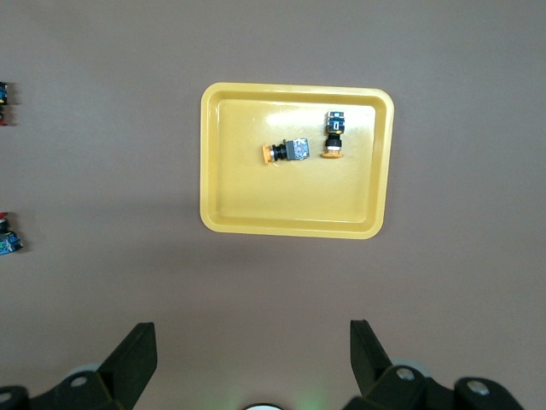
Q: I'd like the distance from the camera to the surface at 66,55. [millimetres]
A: 591
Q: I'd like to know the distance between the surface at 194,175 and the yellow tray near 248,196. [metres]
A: 0.110
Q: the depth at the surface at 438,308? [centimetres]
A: 64.5
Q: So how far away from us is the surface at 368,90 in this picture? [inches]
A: 22.1
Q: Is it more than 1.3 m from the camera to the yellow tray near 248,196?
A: no
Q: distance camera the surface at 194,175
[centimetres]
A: 61.9
